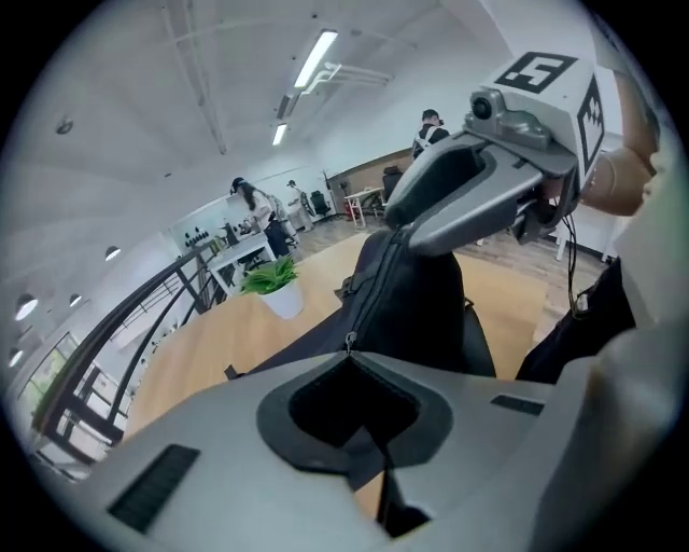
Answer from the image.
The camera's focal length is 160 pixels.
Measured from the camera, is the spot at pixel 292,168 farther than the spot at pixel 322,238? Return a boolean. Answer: true
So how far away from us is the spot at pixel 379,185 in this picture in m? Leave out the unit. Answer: 3.55
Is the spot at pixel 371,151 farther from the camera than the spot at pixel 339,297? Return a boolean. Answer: true
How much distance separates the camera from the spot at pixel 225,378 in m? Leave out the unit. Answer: 0.28
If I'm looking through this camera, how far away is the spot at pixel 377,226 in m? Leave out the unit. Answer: 3.38
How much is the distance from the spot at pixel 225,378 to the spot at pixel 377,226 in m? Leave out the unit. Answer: 3.48
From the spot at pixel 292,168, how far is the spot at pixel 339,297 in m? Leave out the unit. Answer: 5.69
